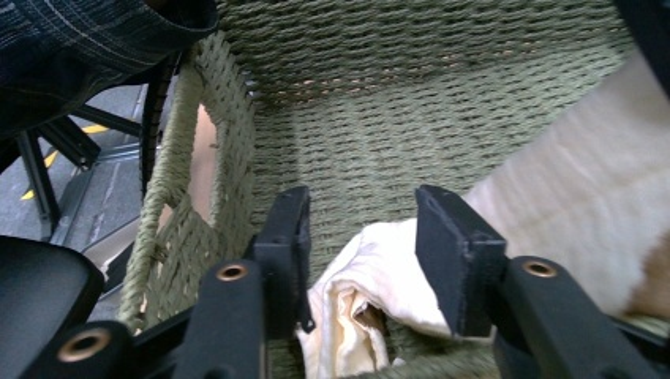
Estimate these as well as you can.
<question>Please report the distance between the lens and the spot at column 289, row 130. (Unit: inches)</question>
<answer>12.0 inches</answer>
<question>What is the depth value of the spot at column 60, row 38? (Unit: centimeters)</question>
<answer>17.5 centimeters</answer>
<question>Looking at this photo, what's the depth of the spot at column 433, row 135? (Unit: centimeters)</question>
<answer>28.0 centimeters</answer>
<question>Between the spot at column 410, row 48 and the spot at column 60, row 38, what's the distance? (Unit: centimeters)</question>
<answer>24.1 centimeters</answer>
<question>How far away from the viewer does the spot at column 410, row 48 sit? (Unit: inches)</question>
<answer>11.5 inches</answer>
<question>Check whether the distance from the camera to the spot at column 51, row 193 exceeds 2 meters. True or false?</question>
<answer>false</answer>
